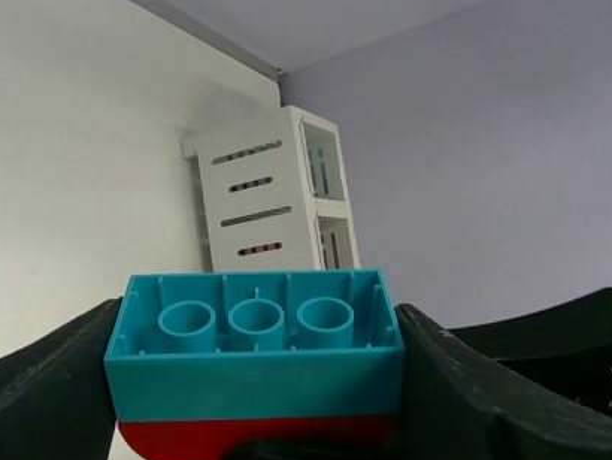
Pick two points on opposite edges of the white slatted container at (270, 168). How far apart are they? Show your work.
True span: about 14.6 cm
Edge pixels: (205, 207), (345, 182)
Span in the image = sqrt((345 - 205)^2 + (207 - 182)^2) = 142 px
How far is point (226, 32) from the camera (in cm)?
71.8
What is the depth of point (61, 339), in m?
0.114
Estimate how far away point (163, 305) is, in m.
0.143
